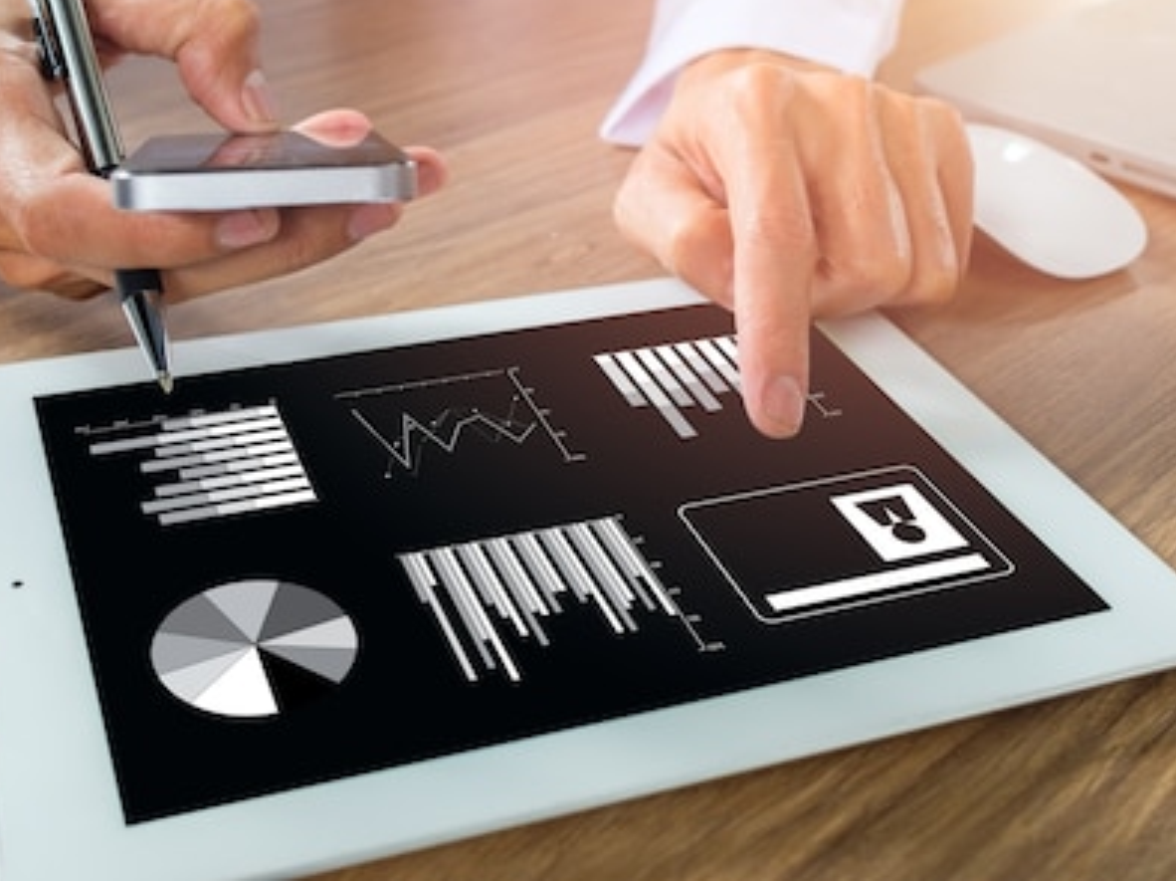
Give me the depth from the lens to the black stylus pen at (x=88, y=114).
64.8 cm
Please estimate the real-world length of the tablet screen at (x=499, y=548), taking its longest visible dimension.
21.9 cm
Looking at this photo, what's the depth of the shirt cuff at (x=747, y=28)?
83.9 cm
